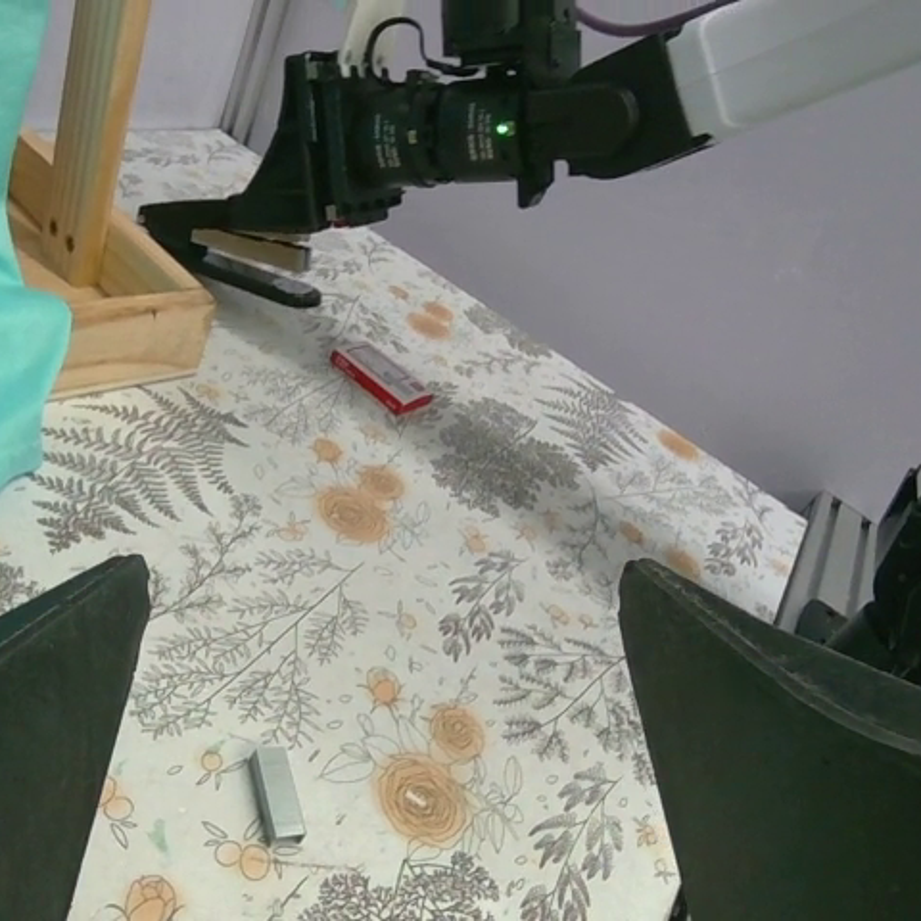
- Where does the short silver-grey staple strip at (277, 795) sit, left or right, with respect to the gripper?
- Left
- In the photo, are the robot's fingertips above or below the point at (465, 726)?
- Above
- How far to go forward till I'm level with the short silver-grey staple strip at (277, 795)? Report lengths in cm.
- 2.4 cm
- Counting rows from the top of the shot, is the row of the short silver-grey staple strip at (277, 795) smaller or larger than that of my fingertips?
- Larger
